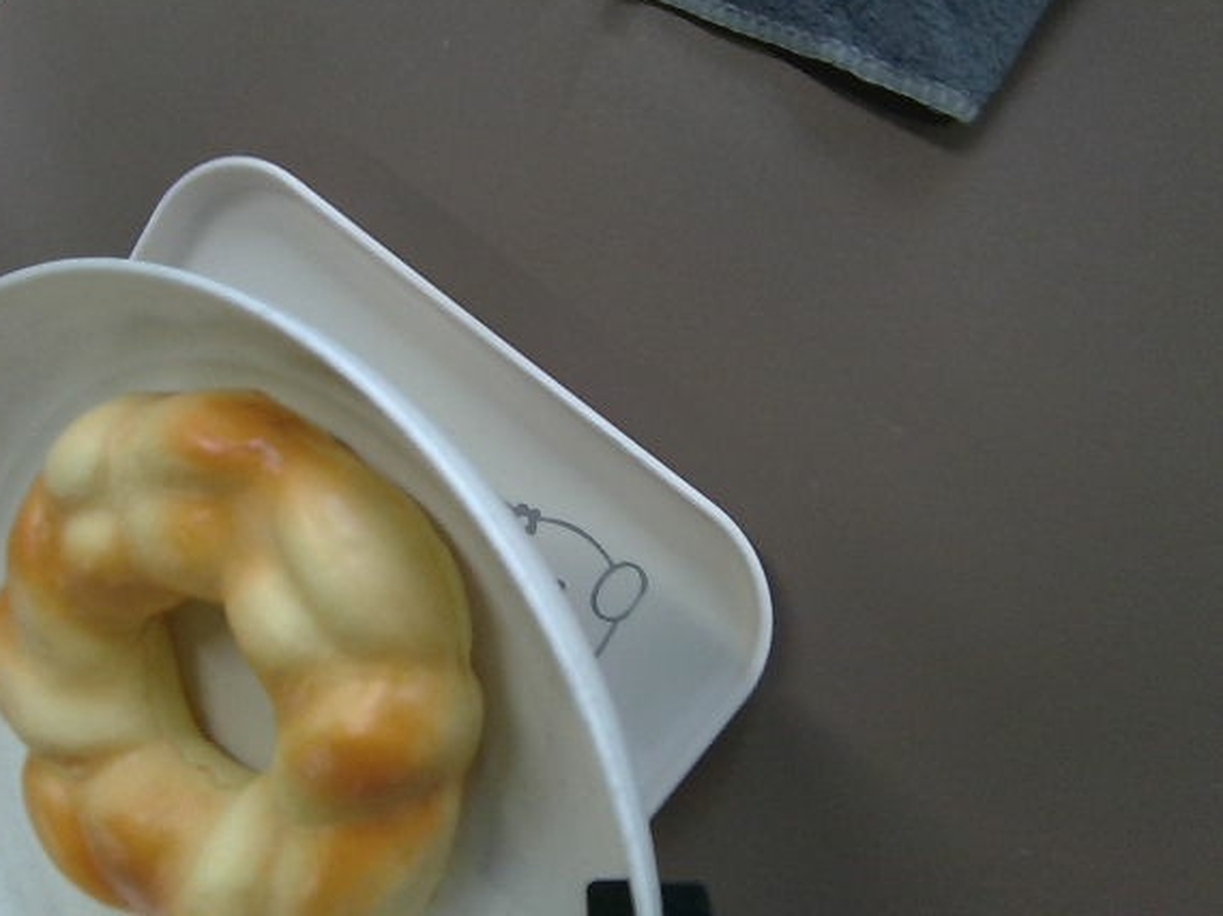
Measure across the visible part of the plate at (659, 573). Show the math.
Actual size ≈ 22.5 cm
Opposite edges: (221, 159), (732, 712)
Apparent size = √((732 − 221)² + (712 − 159)²) = 753 px
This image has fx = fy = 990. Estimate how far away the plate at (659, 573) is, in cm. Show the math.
Distance = focal length × actual size ÷ apparent size = 990 × 22.5 ÷ 753 = 29.6 cm
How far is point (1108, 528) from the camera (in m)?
0.244
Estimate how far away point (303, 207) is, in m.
0.307
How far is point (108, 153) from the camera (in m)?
0.330
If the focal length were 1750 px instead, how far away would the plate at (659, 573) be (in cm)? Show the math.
Distance = focal length × actual size ÷ apparent size = 1750 × 22.5 ÷ 753 = 52.3 cm
